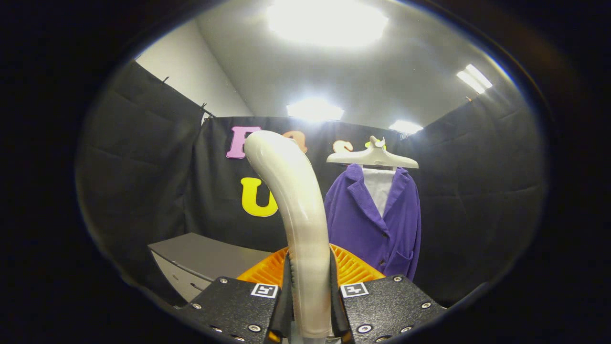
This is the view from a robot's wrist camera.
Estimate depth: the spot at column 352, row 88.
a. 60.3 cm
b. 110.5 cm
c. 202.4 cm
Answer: c
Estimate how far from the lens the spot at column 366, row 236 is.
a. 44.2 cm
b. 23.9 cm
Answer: a
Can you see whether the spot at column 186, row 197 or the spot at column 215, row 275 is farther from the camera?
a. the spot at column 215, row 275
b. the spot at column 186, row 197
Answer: b
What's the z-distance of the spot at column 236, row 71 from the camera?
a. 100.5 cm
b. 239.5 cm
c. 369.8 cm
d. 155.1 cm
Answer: d
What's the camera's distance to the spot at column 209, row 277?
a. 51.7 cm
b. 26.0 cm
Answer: b
